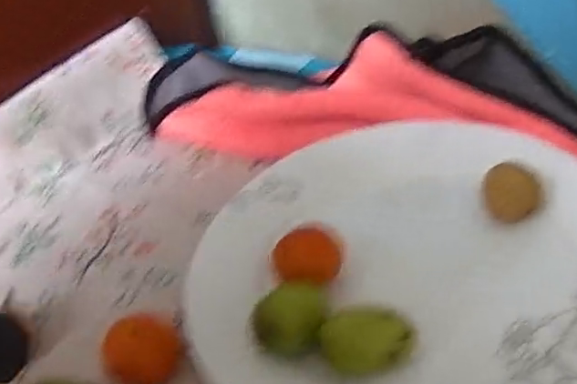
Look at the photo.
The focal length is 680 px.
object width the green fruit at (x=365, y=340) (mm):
35
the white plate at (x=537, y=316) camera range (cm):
27
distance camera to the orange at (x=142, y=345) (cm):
27
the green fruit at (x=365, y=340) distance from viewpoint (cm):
25
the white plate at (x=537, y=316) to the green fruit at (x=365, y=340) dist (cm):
8
